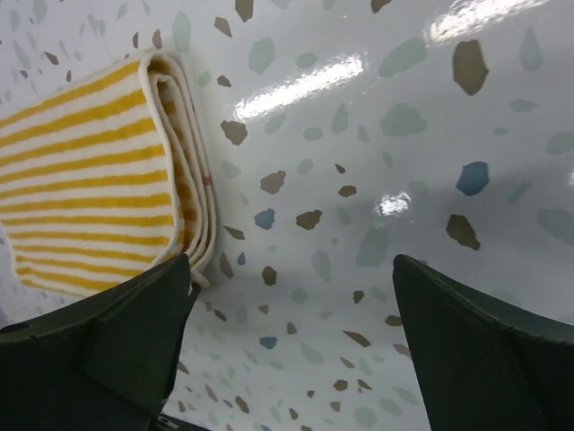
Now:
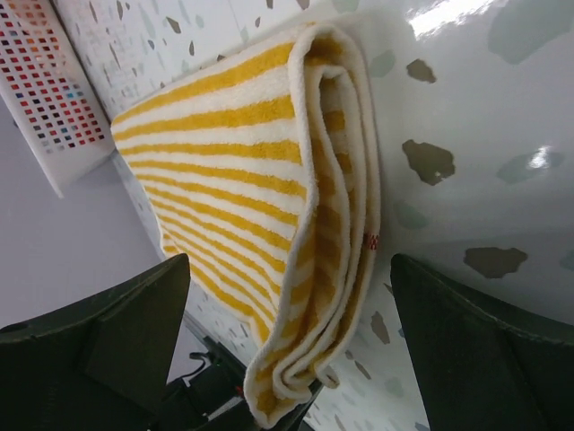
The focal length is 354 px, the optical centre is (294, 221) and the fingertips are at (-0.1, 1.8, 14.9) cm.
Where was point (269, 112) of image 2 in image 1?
[128, 102]
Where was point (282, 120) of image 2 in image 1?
[137, 106]
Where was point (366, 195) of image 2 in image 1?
[195, 153]
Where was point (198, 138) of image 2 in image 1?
[70, 135]
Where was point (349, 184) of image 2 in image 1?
[183, 146]
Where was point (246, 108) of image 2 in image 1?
[111, 102]
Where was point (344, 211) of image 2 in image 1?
[184, 163]
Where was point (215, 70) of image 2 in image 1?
[87, 82]
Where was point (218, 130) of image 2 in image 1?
[89, 124]
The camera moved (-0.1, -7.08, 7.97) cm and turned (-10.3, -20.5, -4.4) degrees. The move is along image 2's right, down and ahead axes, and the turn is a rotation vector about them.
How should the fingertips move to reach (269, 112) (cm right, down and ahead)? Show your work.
In image 1: (128, 102)
Lens distortion: small
With the camera's turn undone = (128, 102) rotated by (10.3, 20.5, 4.4) degrees = (270, 33)
Parallax in y = 33 - 112 = -79 px
Pixels from centre = 33 - 221 = -188 px
Depth = (focal length × move down - pixels from centre × move ahead) / parallax = (354 × (-7.08) - (-188) × 7.97) / (-79) = (-2506.32 - (-1498.36)) / (-79) = -1007.96 / (-79) = 12.8 cm
Right of the camera = (x - centre x) × depth / focal length = (269 - 294) × 12.8 / 354 = -0.9 cm
Down from the camera = (y - centre y) × depth / focal length = (112 - 221) × 12.8 / 354 = -3.9 cm
Offset = (right, down, depth) - fingertips = (-0.9, -3.9, 12.8) - (-0.1, 1.8, 14.9) = (-0.8, -5.7, -2.1) cm
Between the fingers? no
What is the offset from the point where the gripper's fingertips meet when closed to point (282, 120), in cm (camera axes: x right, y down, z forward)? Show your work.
In image 1: (137, 106)
Lens distortion: small
With the camera's turn undone = (137, 106) rotated by (10.3, 20.5, 4.4) degrees = (278, 36)
Parallax in y = 36 - 120 = -84 px
Pixels from centre = 36 - 221 = -185 px
Depth = (focal length × move down - pixels from centre × move ahead) / parallax = (354 × (-7.08) - (-185) × 7.97) / (-84) = (-2506.32 - (-1474.45)) / (-84) = -1031.87 / (-84) = 12.3 cm
Right of the camera = (x - centre x) × depth / focal length = (282 - 294) × 12.3 / 354 = -0.4 cm
Down from the camera = (y - centre y) × depth / focal length = (120 - 221) × 12.3 / 354 = -3.5 cm
Offset = (right, down, depth) - fingertips = (-0.4, -3.5, 12.3) - (-0.1, 1.8, 14.9) = (-0.3, -5.3, -2.6) cm
Between the fingers? no
